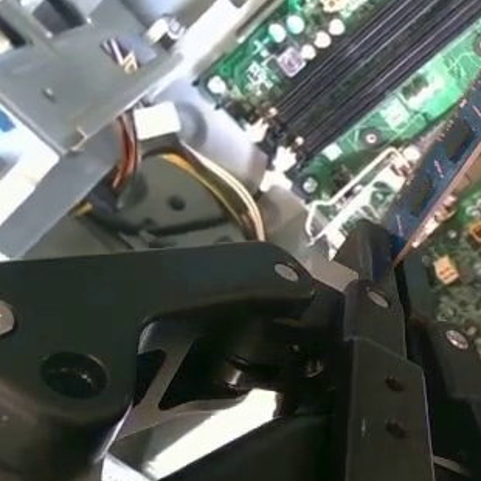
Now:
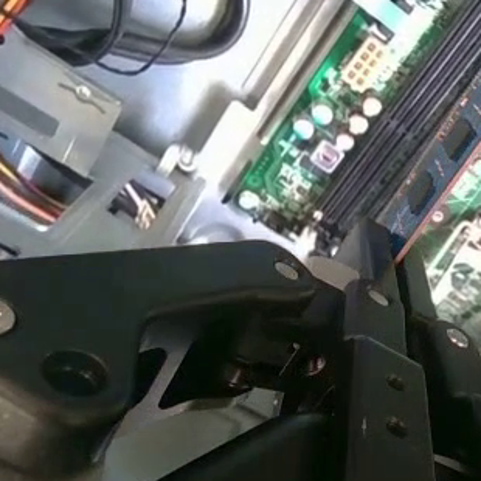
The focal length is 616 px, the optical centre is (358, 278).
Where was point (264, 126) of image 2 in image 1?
[244, 25]
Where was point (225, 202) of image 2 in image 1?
[195, 85]
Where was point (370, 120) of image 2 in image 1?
[332, 38]
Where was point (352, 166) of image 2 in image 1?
[310, 76]
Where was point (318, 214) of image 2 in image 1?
[273, 111]
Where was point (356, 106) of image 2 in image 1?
[323, 25]
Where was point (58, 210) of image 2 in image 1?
hidden
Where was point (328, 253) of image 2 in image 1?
[273, 144]
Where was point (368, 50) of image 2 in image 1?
out of view
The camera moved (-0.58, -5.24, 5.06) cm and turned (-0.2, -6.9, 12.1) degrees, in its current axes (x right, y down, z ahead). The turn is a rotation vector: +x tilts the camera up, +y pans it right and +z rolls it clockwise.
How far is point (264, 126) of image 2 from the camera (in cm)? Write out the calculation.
Match in image 1: (244, 25)
Lens distortion: small
Without the rotation = (244, 25) rotated by (0.2, 6.9, -12.1) degrees = (269, 49)
Parallax in y = 49 − 126 = -77 px
Pixels from centre = 49 − 278 = -229 px
Depth = (focal length × move down − pixels from centre × move ahead) / parallax = (616 × (-5.24) − (-229) × 5.06) / (-77) = (-3227.84 − (-1158.74)) / (-77) = -2069.1 / (-77) = 26.9 cm
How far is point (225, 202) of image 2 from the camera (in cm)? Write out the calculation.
Match in image 1: (195, 85)
Lens distortion: small
Without the rotation = (195, 85) rotated by (0.2, 6.9, -12.1) degrees = (236, 118)
Parallax in y = 118 − 202 = -84 px
Pixels from centre = 118 − 278 = -160 px
Depth = (focal length × move down − pixels from centre × move ahead) / parallax = (616 × (-5.24) − (-160) × 5.06) / (-84) = (-3227.84 − (-809.6)) / (-84) = -2418.24 / (-84) = 28.8 cm
